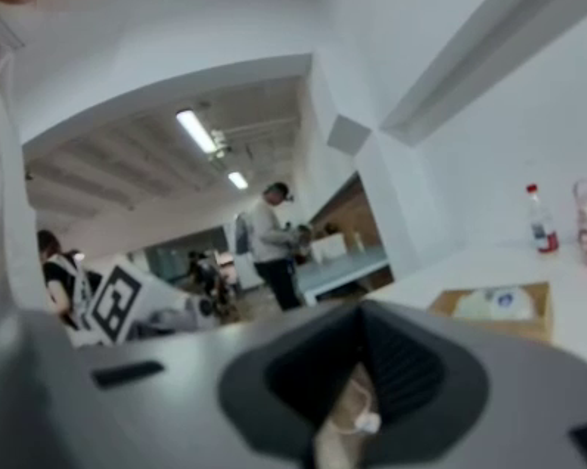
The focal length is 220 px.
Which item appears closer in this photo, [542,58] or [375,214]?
[542,58]

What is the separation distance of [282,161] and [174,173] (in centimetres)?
260.4

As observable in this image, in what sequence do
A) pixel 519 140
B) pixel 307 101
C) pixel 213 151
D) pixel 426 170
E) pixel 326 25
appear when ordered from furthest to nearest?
pixel 213 151 > pixel 307 101 > pixel 326 25 > pixel 426 170 > pixel 519 140

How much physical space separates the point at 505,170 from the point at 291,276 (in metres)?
2.141

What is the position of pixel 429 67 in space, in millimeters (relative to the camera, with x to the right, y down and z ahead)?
(428, -558, 513)

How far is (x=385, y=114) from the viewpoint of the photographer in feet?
2.898

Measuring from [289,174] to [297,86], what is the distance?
11.432 feet

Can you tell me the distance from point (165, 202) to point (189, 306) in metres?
6.990

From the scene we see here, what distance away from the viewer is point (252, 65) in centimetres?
115.4

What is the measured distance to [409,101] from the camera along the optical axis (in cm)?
74.2

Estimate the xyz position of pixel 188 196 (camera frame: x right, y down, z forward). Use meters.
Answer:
(-2.966, -0.960, 6.205)

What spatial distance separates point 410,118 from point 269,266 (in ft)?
6.303

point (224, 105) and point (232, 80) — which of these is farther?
point (224, 105)

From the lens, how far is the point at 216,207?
20.322 ft

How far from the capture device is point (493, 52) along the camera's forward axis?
35.6cm

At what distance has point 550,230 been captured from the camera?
0.327 meters

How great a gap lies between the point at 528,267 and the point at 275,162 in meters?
5.337

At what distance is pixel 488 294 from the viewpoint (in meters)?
0.288

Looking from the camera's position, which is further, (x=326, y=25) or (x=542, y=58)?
(x=326, y=25)

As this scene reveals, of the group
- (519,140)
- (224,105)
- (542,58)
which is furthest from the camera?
(224,105)

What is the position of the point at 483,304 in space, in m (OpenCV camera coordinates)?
(0.304, 0.134, 0.284)

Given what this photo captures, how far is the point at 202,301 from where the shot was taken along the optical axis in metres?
0.218

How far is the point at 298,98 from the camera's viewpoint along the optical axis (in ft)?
9.447
